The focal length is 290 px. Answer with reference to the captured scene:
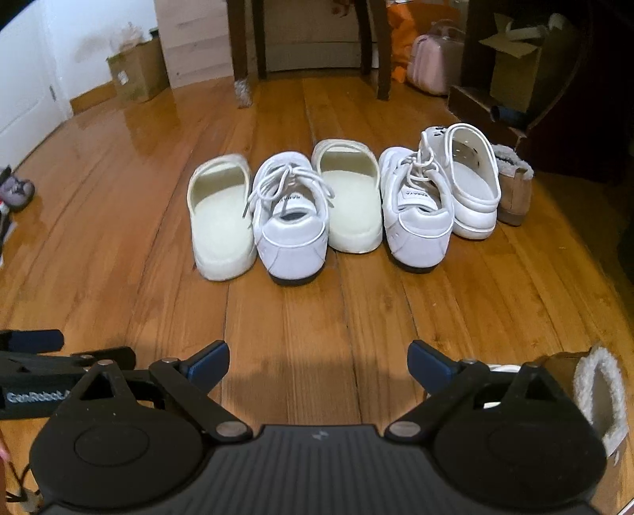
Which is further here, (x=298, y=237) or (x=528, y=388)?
(x=298, y=237)

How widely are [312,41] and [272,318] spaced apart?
1097 millimetres

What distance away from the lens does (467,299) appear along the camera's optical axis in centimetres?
32.4

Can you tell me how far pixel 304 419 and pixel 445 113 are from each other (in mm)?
845

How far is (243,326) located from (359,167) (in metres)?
0.302

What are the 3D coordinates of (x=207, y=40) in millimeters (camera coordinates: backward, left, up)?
(-889, 457, 976)

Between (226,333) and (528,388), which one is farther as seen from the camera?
(226,333)

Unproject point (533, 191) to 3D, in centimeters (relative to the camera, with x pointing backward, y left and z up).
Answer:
(-47.3, -44.3, 17.0)

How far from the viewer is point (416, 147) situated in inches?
21.95

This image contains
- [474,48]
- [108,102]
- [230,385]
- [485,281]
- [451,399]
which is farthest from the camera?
[108,102]

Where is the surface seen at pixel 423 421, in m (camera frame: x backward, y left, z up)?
(-0.058, -0.024, -0.033)

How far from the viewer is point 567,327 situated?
0.286m

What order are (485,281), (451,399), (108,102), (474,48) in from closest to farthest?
(451,399) → (485,281) → (474,48) → (108,102)

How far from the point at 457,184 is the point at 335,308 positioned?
237mm

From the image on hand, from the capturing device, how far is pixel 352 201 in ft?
1.319

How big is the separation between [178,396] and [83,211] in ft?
2.089

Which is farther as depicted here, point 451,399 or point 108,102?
point 108,102

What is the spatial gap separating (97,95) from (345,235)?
1810 millimetres

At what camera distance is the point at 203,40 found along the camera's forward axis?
0.887 meters

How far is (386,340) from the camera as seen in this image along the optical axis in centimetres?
29.6

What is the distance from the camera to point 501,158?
15.70 inches

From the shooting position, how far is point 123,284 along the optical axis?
1.154ft

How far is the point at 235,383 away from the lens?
271 mm
